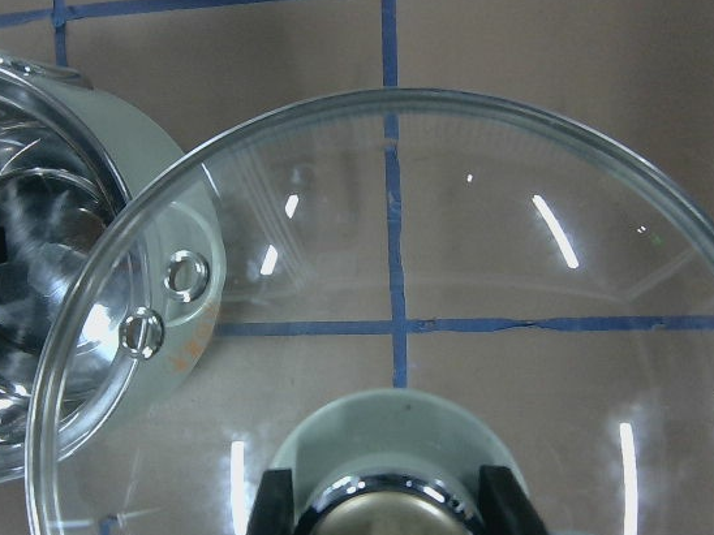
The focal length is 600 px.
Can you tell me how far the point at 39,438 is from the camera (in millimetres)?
200

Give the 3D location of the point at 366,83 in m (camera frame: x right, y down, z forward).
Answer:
(0.007, -0.126, 0.418)

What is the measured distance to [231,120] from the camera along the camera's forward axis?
431 millimetres

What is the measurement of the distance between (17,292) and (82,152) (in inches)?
6.54

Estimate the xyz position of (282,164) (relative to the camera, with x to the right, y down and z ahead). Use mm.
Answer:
(-26, -36, 212)

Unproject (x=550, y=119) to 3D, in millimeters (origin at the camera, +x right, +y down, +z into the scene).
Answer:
(60, -46, 189)

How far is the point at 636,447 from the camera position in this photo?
16.51 inches

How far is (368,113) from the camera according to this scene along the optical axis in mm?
198

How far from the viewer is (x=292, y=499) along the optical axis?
0.142 metres

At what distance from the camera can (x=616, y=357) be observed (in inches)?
16.34

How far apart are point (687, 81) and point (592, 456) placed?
259mm

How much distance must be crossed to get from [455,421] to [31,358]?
372 mm

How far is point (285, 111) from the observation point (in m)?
0.197

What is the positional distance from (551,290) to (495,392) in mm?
82

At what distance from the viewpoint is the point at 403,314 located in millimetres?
431

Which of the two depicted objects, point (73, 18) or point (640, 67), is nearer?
point (640, 67)

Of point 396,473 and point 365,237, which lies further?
point 365,237

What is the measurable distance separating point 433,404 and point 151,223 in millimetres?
114

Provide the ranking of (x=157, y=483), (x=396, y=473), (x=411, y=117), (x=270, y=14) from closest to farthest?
(x=396, y=473) < (x=411, y=117) < (x=157, y=483) < (x=270, y=14)

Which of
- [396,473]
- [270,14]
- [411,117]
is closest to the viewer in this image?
[396,473]

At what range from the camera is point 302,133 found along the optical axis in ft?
0.664

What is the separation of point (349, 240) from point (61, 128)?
0.192 meters

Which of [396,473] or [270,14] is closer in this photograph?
[396,473]
